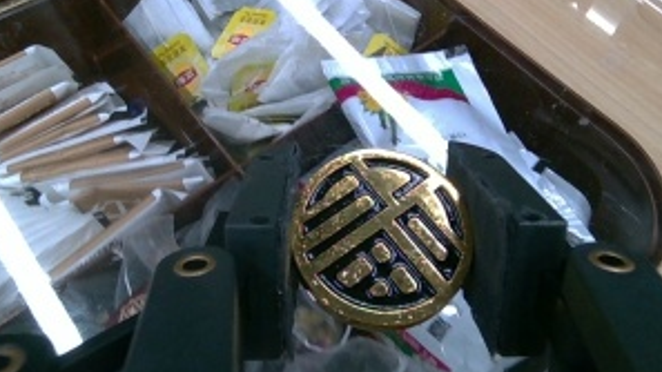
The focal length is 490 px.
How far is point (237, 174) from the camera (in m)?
0.191
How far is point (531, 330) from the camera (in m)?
0.076
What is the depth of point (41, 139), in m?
0.210
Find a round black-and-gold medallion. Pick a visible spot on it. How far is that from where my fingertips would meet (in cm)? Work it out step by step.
Where the fingertips would meet: at (369, 184), depth ≈ 11.2 cm
Round black-and-gold medallion: at (380, 239), depth ≈ 8.9 cm
Forward = object depth − fingertip depth = 8.9 − 11.2 = -2.3 cm
Right of the fingertips ≈ 0.0 cm
Down from the fingertips ≈ 0.8 cm
Distance = √(forward² + right² + down²) = √((-2.3)² + 0.0² + 0.8²) = 2.4 cm
